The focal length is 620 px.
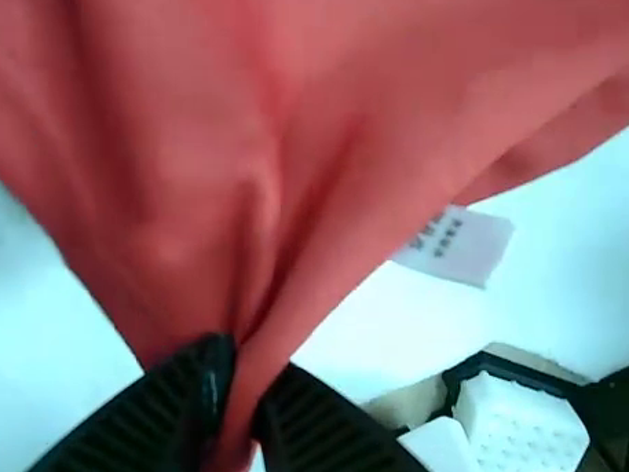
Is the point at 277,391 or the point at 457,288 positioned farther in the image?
the point at 457,288

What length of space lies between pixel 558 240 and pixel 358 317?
6.6 centimetres

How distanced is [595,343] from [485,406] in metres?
0.05

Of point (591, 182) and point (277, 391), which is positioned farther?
point (591, 182)

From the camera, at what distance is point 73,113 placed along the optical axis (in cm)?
13.8

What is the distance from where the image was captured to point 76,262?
0.15 meters

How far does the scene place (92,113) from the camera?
0.14m

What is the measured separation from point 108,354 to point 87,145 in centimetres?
7.7

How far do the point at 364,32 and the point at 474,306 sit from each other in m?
0.10

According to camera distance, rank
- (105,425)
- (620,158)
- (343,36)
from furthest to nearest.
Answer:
1. (620,158)
2. (343,36)
3. (105,425)

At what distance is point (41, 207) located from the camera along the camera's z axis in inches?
5.68

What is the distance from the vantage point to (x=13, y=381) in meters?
0.19

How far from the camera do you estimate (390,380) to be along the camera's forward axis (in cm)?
22.2

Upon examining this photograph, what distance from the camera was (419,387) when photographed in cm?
22.8

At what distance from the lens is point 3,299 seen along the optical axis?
171mm

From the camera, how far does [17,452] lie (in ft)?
0.67

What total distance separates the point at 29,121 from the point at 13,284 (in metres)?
0.06

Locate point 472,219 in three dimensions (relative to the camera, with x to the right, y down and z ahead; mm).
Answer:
(47, -5, 189)

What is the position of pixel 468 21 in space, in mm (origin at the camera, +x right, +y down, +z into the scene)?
(34, -48, 147)

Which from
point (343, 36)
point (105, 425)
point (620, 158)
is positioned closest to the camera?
point (105, 425)

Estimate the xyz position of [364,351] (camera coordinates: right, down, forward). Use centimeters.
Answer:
(1.7, 3.9, 21.1)

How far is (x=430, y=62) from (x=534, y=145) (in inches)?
1.57

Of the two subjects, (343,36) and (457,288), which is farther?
(457,288)
